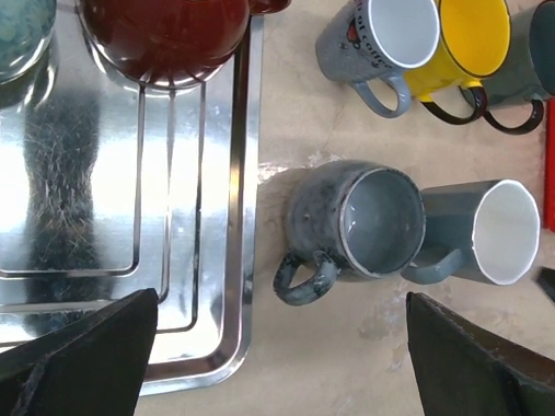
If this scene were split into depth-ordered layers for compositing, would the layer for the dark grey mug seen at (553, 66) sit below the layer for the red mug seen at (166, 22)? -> Yes.
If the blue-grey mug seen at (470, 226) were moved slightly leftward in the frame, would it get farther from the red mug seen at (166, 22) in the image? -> No.
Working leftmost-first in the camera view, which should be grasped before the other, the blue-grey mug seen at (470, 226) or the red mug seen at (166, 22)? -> The red mug.
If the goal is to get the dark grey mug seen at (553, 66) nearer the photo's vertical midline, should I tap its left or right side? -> Right.
